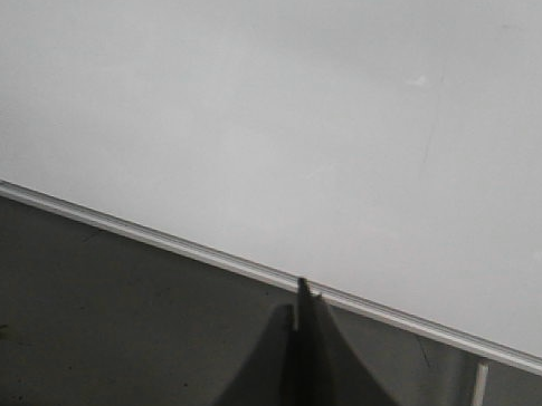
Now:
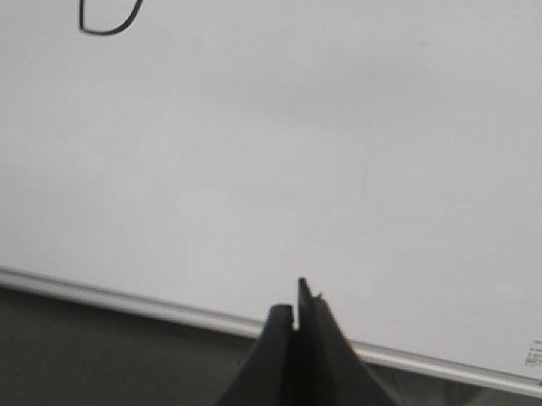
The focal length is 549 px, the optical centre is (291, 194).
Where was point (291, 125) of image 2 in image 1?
[354, 97]
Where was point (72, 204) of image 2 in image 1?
[125, 152]
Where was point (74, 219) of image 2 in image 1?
[127, 166]
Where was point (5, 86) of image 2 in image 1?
[66, 29]
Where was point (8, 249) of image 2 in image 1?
[61, 187]
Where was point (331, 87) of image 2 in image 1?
[401, 63]
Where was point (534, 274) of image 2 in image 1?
out of view
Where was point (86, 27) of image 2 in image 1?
out of view
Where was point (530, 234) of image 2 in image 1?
out of view
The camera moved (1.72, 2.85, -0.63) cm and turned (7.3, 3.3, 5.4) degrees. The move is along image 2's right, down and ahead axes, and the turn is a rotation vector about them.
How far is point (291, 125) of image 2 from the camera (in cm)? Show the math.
Match in image 1: (354, 97)
Lens distortion: small
Corrected for the turn = (354, 97) rotated by (-7.3, -3.3, -5.4) degrees = (316, 164)
Shift in y = 164 - 125 = 39 px
Pixels from centre = 164 - 194 = -30 px
Depth = (focal length * move down - pixels from centre * move ahead) / shift = (549 * 2.85 - (-30) * (-0.63)) / 39 = (1564.65 - 18.9) / 39 = 1545.75 / 39 = 39.6 cm
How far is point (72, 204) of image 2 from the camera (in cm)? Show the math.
Match in image 1: (125, 152)
Lens distortion: small
Corrected for the turn = (125, 152) rotated by (-7.3, -3.3, -5.4) degrees = (90, 239)
Shift in y = 239 - 204 = 35 px
Pixels from centre = 239 - 194 = 45 px
Depth = (focal length * move down - pixels from centre * move ahead) / shift = (549 * 2.85 - 45 * (-0.63)) / 35 = (1564.65 - (-28.35)) / 35 = 1593 / 35 = 45.5 cm
